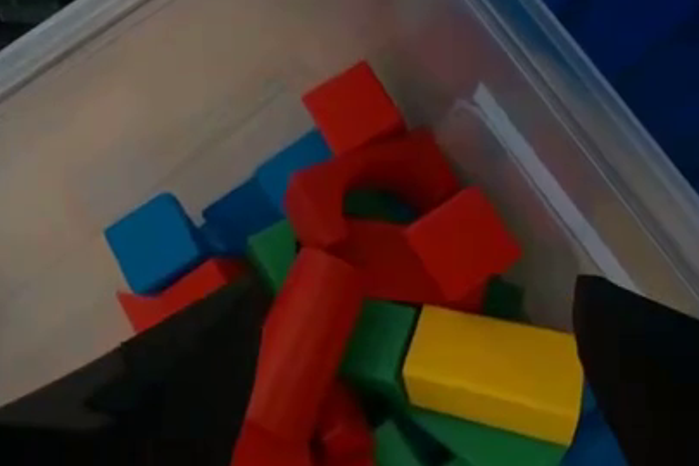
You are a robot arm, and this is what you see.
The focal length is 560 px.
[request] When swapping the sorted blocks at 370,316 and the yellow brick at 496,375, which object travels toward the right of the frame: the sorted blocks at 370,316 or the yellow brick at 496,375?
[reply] the sorted blocks
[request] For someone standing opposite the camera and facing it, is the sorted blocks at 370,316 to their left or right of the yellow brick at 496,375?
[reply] right
